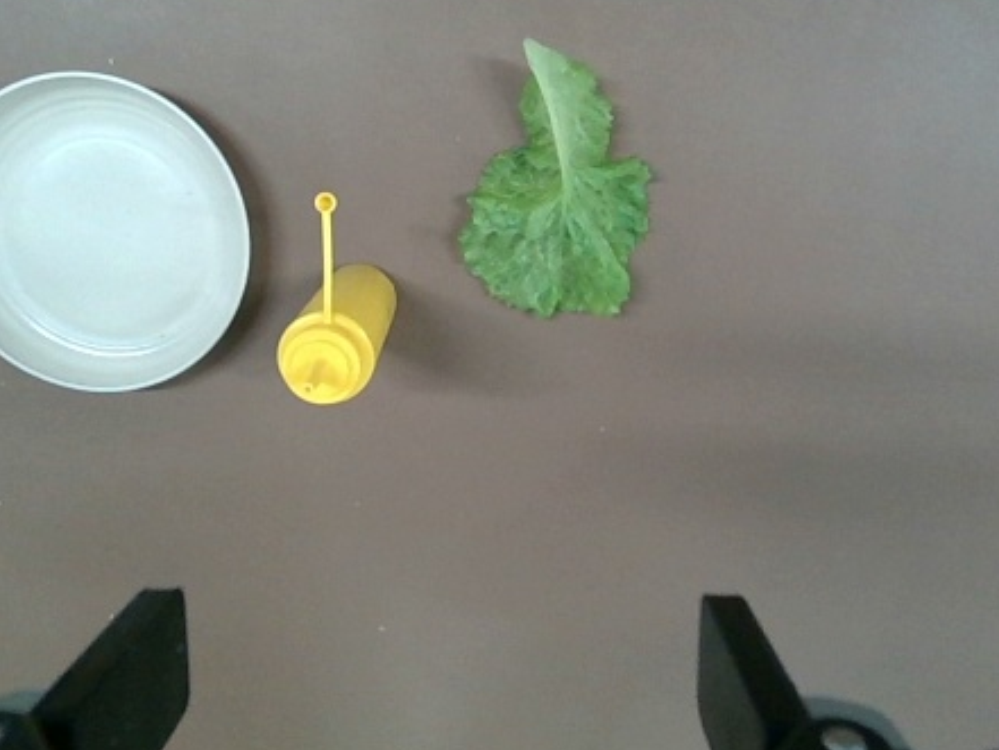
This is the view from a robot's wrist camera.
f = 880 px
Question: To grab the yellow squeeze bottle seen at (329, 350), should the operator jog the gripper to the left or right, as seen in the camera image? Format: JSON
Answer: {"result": "left"}

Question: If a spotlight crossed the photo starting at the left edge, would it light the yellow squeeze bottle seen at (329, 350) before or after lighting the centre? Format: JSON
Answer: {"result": "before"}

